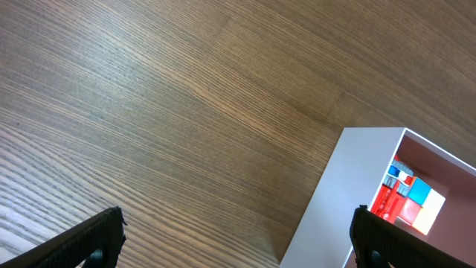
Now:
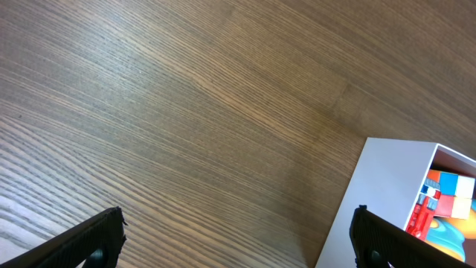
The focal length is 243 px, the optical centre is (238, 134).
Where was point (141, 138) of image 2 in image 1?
[138, 145]
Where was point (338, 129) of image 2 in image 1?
[333, 136]
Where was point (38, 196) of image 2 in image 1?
[34, 203]
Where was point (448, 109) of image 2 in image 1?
[440, 116]
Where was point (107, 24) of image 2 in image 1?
[105, 33]
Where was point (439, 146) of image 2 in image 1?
moved
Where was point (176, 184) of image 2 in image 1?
[173, 191]
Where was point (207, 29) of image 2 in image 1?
[204, 38]
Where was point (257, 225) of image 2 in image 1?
[253, 231]
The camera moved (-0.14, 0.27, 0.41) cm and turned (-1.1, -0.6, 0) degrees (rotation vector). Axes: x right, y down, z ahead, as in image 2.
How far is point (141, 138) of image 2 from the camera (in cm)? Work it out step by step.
Same point in image 1: (138, 145)
Lens distortion: small
With the camera's turn undone = (138, 145) rotated by (1.1, 0.6, 0) degrees = (141, 140)
Parallax in y = 140 − 138 = 2 px, too small to triangulate
Depth by eye ≈ 25.9 cm
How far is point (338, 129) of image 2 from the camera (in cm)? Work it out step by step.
Same point in image 1: (333, 136)
Lens distortion: small
With the camera's turn undone = (333, 136) rotated by (1.1, 0.6, 0) degrees = (336, 131)
Parallax in x = 336 − 338 = -2 px, too small to triangulate
Depth by eye ≈ 29.8 cm
